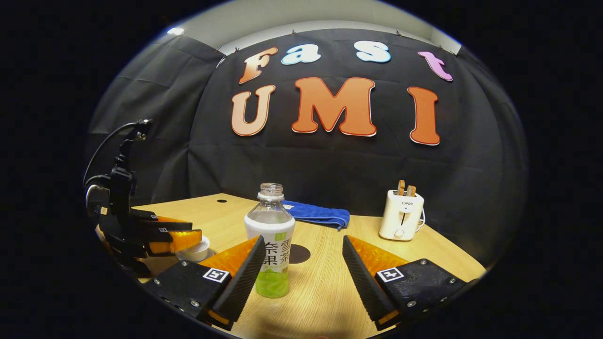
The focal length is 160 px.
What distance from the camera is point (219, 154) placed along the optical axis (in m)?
0.731

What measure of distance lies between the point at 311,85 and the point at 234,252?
0.661 metres

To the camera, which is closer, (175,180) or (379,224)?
(379,224)

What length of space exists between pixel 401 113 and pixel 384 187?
321 millimetres

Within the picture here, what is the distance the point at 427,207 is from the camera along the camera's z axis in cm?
43.0

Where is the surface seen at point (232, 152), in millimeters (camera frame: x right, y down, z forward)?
(-358, -121, 697)

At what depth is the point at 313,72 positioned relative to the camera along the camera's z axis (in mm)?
526

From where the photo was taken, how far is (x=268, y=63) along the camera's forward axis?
0.599 metres

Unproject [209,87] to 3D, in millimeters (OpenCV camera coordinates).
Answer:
(-672, -708, 761)

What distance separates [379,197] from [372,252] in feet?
1.555

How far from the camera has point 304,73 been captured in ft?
1.775

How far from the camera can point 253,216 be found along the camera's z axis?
0.490ft

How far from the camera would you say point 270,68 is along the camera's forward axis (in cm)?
59.5

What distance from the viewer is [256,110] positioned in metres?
0.628

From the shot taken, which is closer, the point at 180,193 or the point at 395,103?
the point at 395,103

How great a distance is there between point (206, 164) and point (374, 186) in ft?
2.962

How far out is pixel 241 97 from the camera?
2.155ft

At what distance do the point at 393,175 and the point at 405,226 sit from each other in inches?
8.98

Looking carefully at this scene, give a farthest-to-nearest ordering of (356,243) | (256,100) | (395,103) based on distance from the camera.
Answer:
1. (256,100)
2. (395,103)
3. (356,243)

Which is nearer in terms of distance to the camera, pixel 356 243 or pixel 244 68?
pixel 356 243

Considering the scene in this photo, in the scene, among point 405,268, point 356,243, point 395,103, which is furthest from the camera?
point 395,103

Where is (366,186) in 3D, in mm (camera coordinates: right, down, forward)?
(237, 56, 520)

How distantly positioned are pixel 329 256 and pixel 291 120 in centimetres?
55.4
